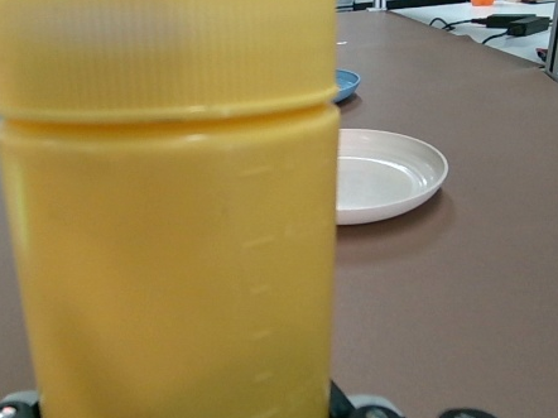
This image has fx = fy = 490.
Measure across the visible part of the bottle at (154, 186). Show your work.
Real size ≈ 5.5 cm
Endpoints: (4, 192), (335, 179)
Size in the image = √((335 − 4)² + (192 − 179)²) = 331 px
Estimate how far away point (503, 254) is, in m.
0.352
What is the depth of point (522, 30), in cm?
114.7
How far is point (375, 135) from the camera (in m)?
0.539
